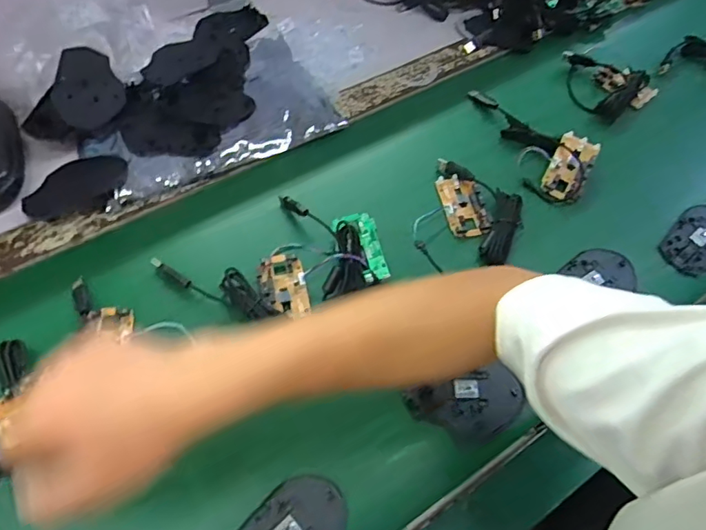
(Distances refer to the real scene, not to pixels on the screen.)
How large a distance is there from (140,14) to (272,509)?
2.095 feet

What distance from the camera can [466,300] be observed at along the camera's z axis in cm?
38.3

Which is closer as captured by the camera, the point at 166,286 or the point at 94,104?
the point at 166,286

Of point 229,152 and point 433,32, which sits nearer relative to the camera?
point 229,152

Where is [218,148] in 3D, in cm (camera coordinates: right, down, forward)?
(-15.7, -13.6, 62.6)

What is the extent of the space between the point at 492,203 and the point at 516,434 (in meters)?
0.25

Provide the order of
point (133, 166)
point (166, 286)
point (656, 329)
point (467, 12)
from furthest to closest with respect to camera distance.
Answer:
1. point (467, 12)
2. point (133, 166)
3. point (166, 286)
4. point (656, 329)

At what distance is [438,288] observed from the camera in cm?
38.3

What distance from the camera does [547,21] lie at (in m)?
0.80

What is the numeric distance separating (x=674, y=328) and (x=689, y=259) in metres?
0.37

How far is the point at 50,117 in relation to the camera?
1.958 feet

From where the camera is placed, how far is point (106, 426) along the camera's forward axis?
12.44 inches

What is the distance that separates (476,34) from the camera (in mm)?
794

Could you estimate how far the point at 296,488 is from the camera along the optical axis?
447mm

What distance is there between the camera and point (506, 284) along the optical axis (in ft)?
1.29

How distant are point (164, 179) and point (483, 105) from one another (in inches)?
16.27

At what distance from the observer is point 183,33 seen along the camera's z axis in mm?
755

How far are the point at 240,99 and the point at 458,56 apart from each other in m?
0.32

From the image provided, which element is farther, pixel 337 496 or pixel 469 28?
pixel 469 28

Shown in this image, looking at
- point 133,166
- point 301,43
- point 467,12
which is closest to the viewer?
point 133,166

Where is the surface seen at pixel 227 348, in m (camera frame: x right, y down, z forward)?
(-0.081, 0.054, 0.347)

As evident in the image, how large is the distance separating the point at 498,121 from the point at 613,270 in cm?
24.0

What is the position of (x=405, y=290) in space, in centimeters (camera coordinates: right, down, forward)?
(3.7, 1.8, 38.2)
